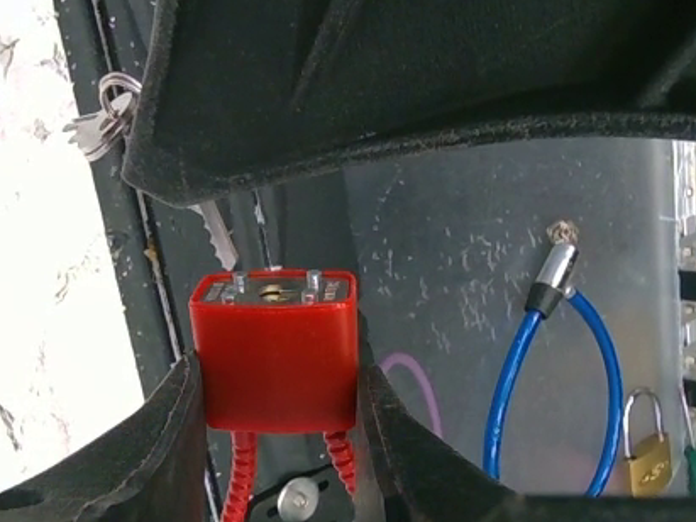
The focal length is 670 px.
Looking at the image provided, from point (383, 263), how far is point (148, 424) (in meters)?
0.344

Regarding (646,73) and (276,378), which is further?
(276,378)

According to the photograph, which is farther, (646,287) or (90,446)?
(646,287)

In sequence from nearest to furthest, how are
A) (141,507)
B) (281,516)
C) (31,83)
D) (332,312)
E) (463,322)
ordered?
1. (141,507)
2. (332,312)
3. (31,83)
4. (281,516)
5. (463,322)

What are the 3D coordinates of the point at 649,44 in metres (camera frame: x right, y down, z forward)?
(0.036, -0.026, 0.083)

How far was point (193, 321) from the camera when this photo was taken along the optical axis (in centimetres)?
13.0

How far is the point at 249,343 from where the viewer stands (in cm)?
13.0

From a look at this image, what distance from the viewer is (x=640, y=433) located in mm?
643

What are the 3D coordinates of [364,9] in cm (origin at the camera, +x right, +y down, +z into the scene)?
(0.2, -3.3, 9.0)

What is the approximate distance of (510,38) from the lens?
3.46 inches

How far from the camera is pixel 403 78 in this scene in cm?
9.5

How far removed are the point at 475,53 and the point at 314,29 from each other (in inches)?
0.87

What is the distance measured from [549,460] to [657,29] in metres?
0.536

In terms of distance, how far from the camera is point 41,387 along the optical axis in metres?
0.316

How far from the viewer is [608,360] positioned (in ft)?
1.907

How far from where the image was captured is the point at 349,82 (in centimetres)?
9.6

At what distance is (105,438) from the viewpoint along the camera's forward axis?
9.5cm

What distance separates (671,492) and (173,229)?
1.960 feet

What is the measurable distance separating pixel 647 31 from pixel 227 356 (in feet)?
0.296

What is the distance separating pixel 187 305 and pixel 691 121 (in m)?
0.312

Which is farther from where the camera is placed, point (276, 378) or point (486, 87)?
point (276, 378)

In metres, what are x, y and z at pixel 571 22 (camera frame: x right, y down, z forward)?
(0.028, -0.030, 0.085)

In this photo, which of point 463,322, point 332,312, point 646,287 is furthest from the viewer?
point 646,287
